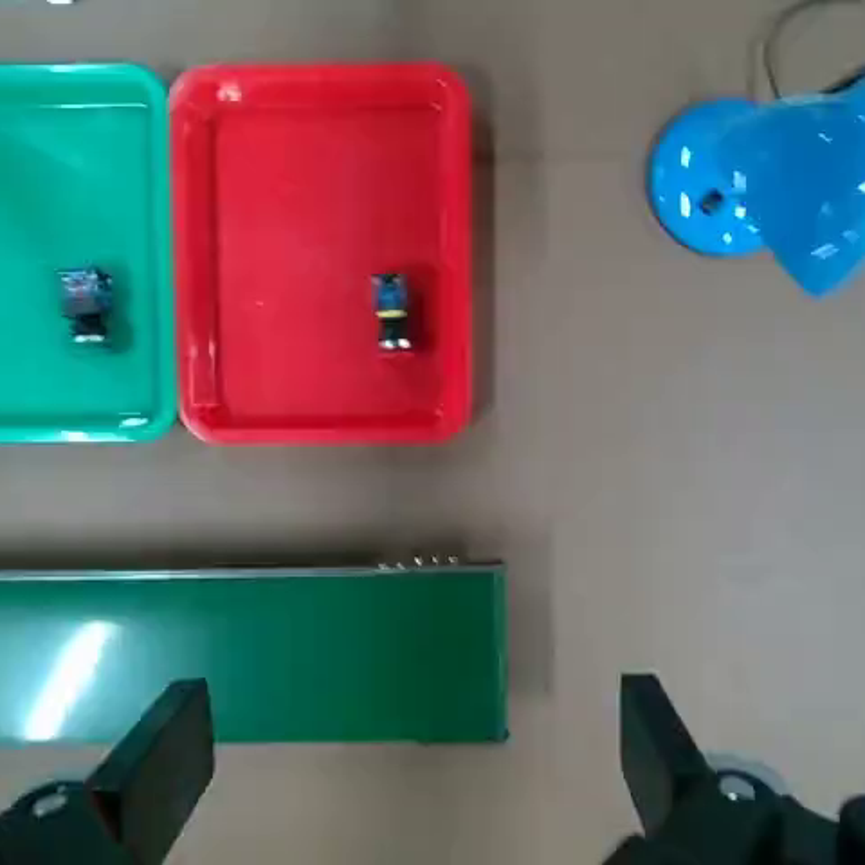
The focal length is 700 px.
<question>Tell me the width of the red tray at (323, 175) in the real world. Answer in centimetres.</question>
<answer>Best guess: 25.9 centimetres.</answer>
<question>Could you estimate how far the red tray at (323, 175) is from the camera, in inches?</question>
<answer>Estimated at 25.0 inches.</answer>
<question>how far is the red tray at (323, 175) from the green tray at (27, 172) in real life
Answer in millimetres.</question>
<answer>Straight line: 275 millimetres.</answer>
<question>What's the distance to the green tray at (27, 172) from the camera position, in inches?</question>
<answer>About 25.2 inches from the camera.</answer>
